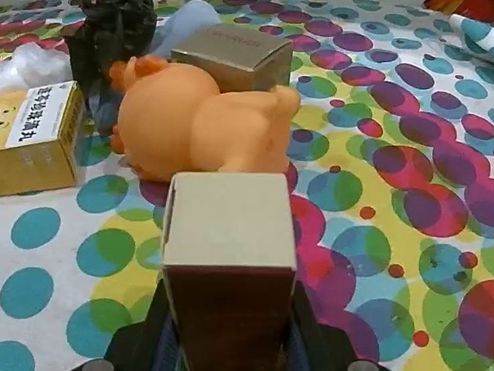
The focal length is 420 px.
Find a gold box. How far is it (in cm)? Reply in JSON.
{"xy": [245, 59], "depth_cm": 18.0}
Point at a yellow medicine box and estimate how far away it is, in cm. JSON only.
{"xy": [5, 144], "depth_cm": 17.0}
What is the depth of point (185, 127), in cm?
15.7
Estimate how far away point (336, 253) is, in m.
0.157
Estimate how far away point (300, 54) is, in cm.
27.2
